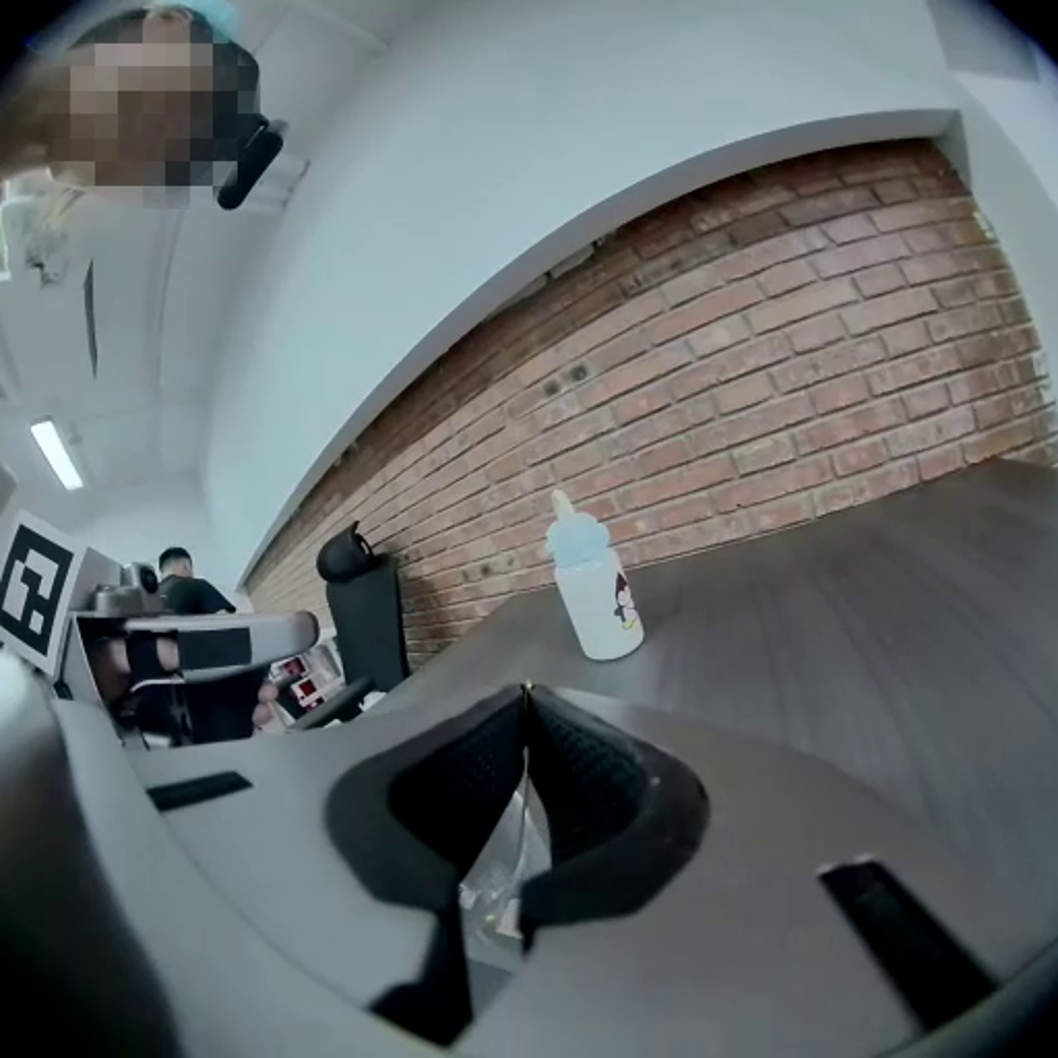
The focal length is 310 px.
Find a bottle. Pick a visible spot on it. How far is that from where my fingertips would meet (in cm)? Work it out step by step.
Where the fingertips would meet: pixel (519, 680), depth ≈ 10.7 cm
Bottle: pixel (589, 583), depth ≈ 36.0 cm
Ahead = object depth − fingertip depth = 36.0 − 10.7 = 25.3 cm
Right of the fingertips ≈ 6.6 cm
Down from the fingertips ≈ 0.6 cm
Total distance = √(ahead² + right² + down²) = √(25.3² + 6.6² + 0.6²) = 26.2 cm
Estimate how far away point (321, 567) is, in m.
1.016
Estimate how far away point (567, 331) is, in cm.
60.2
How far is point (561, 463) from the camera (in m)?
0.695
